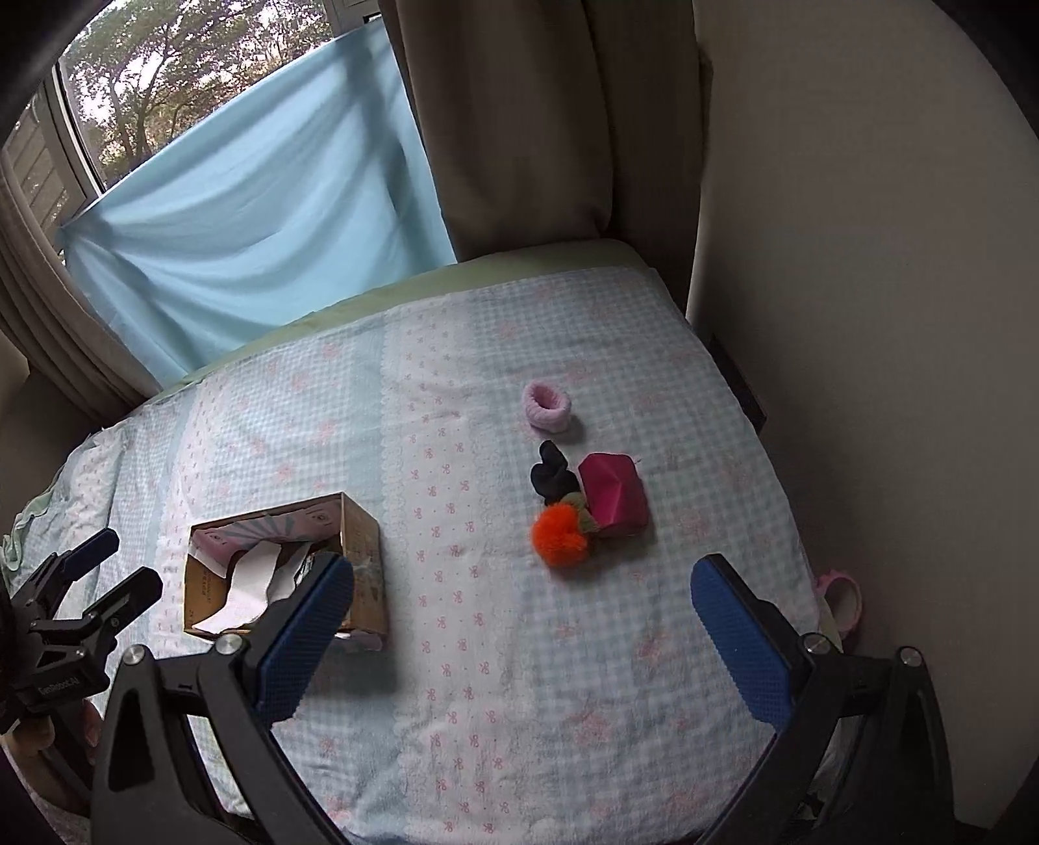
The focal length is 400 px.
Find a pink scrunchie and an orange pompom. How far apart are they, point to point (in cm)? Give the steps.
Pink scrunchie: pixel (546, 406), depth ≈ 55.6 cm
Orange pompom: pixel (557, 538), depth ≈ 43.6 cm
Gap in the image plane ≈ 15.8 cm
Depth gap = 55.6 - 43.6 = 12.0 cm
Distance = √(gap in the image plane² + depth gap²) = √(15.8² + 12.0²) = 19.8 cm
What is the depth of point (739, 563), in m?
0.42
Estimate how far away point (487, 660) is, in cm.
41.7
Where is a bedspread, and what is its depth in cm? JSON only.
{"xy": [528, 702], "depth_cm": 38.2}
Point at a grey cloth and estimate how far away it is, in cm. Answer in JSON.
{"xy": [557, 116], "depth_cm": 53.8}
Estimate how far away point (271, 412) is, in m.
0.69
